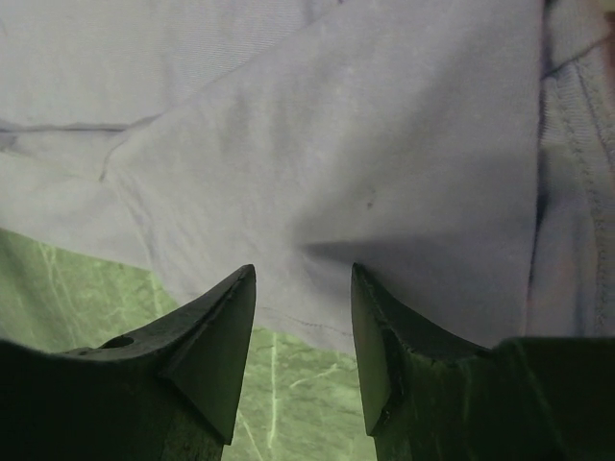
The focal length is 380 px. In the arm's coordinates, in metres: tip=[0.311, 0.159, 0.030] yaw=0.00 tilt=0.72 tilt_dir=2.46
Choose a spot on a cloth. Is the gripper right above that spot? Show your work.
Cloth: at (424, 141)
Where the gripper would land: (322, 259)
Offset right in the picture ≈ 0.038 m
Offset up in the picture ≈ 0.055 m
Picture right, in the arm's axes = (cos(yaw), sin(yaw)) = (cos(0.00), sin(0.00)) = (1.000, 0.000)
Picture up, in the arm's axes = (-sin(yaw), cos(yaw)) = (0.000, 1.000)
Move = offset right × picture right + offset up × picture up = 0.038 × (1.000, 0.000) + 0.055 × (0.000, 1.000) = (0.038, 0.055) m
Target = tip + move = (0.311, 0.159) + (0.038, 0.055) = (0.349, 0.214) m
Length of the move = √(0.038² + 0.055²) = 0.067 m
Lined up (within 0.02 m)? 0.067 ≥ 0.02, so no
